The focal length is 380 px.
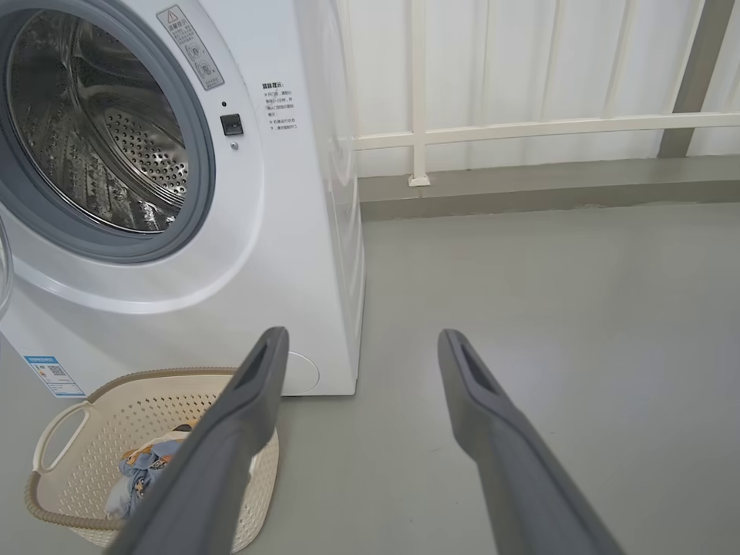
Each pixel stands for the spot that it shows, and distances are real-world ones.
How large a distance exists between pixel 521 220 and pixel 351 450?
841 mm

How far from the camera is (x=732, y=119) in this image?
1107 millimetres

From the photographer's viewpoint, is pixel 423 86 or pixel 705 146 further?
pixel 705 146

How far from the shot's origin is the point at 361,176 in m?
1.289

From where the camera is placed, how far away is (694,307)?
753mm

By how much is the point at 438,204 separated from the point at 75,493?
1046 millimetres

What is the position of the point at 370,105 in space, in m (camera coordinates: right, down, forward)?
(0.000, -0.530, 1.177)

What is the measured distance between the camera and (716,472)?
0.493 m

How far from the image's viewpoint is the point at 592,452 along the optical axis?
53.1cm

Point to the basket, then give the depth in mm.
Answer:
[112,432], 521 mm

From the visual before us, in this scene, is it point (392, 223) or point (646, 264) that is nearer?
point (646, 264)

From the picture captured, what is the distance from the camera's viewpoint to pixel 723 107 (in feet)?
3.737

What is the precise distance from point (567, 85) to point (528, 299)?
0.722m

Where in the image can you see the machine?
(259, 254)

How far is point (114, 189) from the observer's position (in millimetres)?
575

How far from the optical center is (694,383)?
2.000 ft

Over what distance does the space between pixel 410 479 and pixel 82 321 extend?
1.724ft

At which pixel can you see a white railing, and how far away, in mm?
[552,124], 1146 mm

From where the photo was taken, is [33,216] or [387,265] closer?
[33,216]

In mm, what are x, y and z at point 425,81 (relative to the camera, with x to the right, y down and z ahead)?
(167, -588, 1147)
